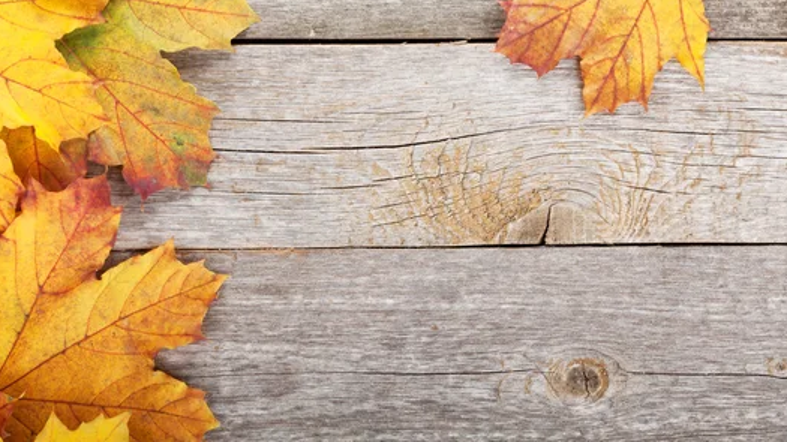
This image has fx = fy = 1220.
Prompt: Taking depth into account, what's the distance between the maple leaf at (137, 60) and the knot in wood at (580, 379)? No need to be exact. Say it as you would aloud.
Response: Two hundred forty-two millimetres.

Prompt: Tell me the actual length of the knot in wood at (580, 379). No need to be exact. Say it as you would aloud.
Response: Twenty-seven millimetres.

